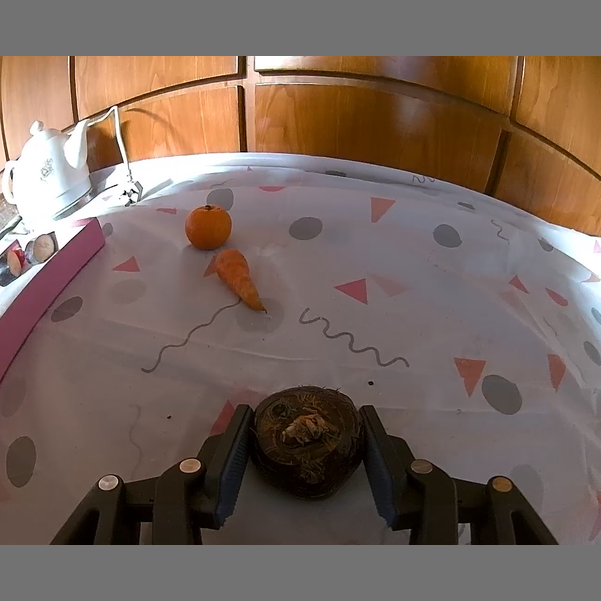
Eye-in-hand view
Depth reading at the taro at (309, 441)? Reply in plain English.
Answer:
88 millimeters or so.
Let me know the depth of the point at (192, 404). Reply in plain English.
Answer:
It's roughly 120 millimeters from the lens.
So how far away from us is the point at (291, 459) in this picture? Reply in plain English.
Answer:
Roughly 85 millimeters.
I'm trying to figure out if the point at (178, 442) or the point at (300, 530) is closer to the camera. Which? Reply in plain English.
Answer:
The point at (300, 530) is in front.
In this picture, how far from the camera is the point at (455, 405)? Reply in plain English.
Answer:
124 millimeters from the camera.
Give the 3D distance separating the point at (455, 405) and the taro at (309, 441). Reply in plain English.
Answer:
They're about 86 millimeters apart.
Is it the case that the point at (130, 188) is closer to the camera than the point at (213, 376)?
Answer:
No.
